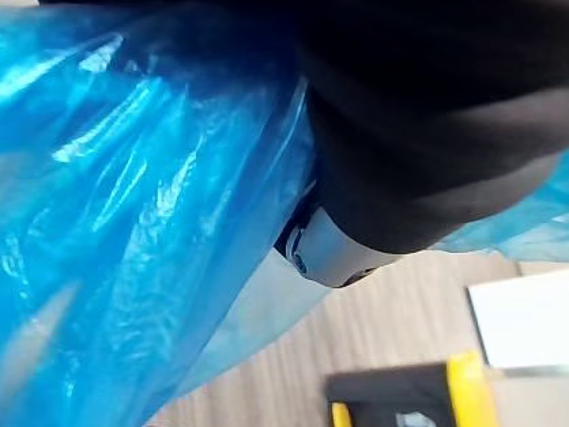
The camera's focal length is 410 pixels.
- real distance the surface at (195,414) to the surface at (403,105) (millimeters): 939
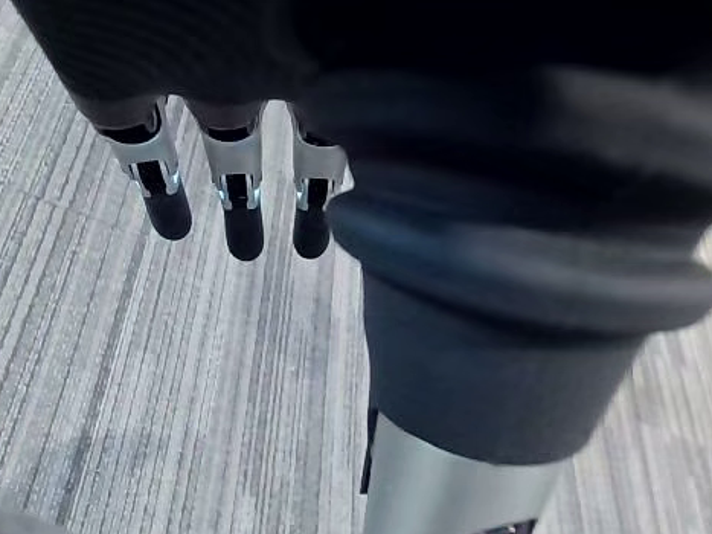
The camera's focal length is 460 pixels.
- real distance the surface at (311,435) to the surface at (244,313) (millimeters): 145
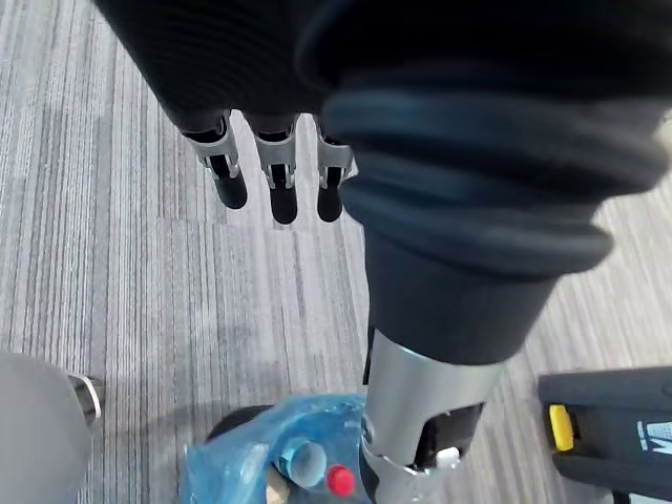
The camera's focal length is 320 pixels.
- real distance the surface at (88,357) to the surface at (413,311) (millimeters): 536
